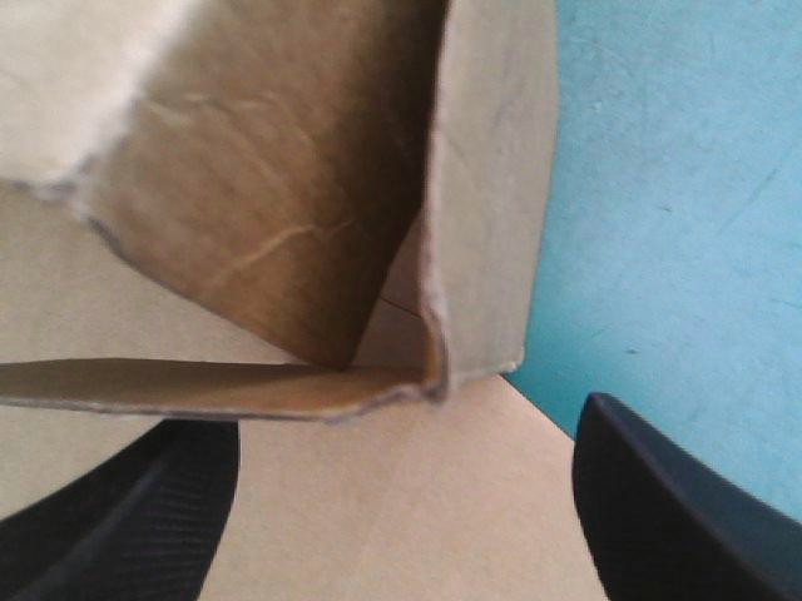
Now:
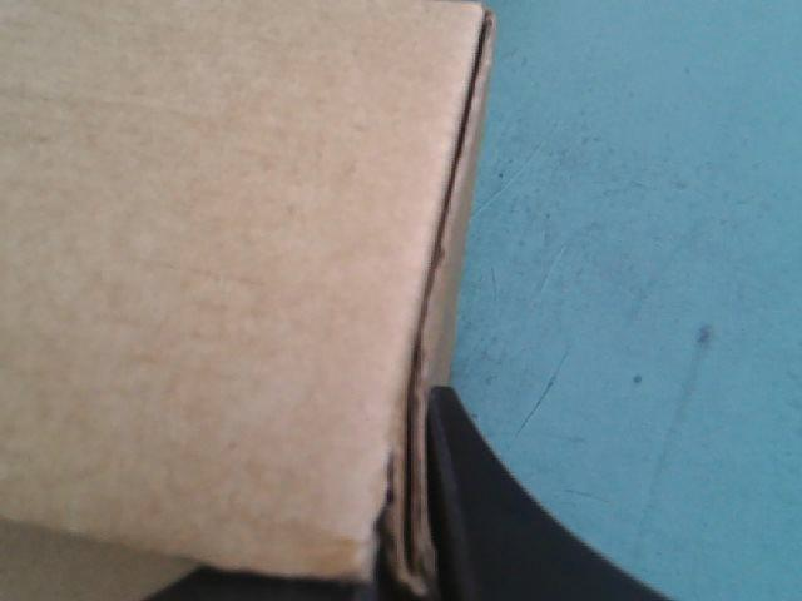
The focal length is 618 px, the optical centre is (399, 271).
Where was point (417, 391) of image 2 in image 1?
on the gripper
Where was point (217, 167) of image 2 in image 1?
out of view
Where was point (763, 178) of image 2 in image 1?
out of view
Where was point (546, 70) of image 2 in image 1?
out of view
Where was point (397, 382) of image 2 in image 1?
moved
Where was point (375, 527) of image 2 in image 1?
on the gripper
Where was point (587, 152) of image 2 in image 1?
out of view
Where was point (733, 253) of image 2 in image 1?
out of view
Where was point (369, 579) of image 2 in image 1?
on the gripper
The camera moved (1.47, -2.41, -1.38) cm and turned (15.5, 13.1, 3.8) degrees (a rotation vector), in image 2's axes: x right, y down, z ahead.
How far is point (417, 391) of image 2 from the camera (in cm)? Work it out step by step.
Match in image 1: it moves with the camera, so can't triangulate
Depth ≈ 10.1 cm
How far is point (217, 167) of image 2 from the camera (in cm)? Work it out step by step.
Match in image 1: out of view, so can't triangulate
Depth ≈ 11.1 cm
